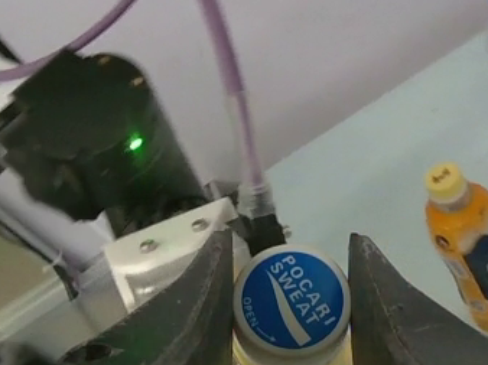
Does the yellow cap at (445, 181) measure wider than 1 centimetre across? yes
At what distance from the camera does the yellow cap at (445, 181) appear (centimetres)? 44.5
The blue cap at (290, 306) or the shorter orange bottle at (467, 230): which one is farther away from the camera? shorter orange bottle
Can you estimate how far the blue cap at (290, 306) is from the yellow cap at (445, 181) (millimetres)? 340
